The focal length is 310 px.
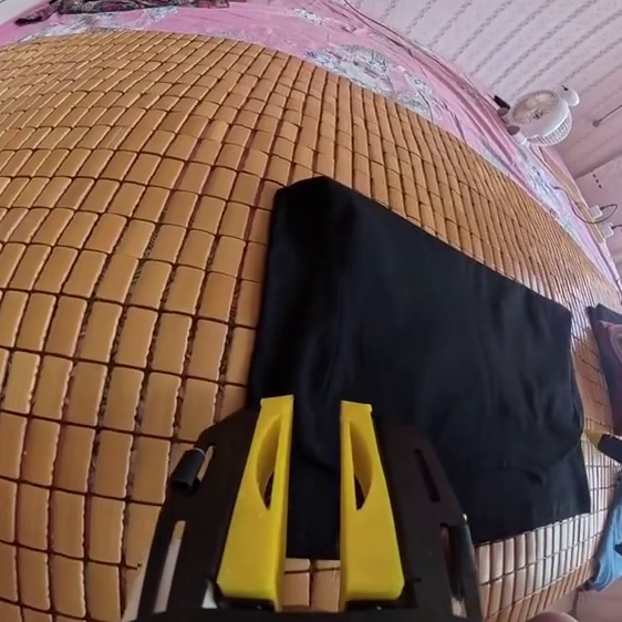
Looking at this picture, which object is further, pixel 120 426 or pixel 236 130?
pixel 236 130

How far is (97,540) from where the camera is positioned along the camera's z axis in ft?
0.391

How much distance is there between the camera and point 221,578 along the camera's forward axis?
4.8 centimetres

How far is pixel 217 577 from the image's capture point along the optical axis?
48mm

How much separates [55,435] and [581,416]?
63.4cm

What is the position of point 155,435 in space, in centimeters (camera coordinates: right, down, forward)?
(-9.4, 6.9, 16.1)

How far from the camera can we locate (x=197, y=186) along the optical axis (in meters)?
0.262

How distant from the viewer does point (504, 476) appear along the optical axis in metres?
0.247

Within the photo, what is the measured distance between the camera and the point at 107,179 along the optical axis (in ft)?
0.772

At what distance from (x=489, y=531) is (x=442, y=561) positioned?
0.846ft

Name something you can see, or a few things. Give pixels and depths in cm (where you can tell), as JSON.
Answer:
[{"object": "black shirt", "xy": [414, 354], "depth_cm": 26.1}, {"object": "bamboo mat", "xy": [38, 301]}]

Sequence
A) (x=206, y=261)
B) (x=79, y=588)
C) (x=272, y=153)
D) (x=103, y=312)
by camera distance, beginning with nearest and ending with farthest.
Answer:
(x=79, y=588) < (x=103, y=312) < (x=206, y=261) < (x=272, y=153)

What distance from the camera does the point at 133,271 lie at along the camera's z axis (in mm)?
203

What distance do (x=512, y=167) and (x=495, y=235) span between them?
434 mm

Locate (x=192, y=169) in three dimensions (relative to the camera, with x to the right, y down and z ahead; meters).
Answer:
(-0.106, -0.134, 0.269)

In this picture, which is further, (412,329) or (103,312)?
(412,329)

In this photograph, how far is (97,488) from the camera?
0.441 feet

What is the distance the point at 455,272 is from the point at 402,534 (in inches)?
13.16
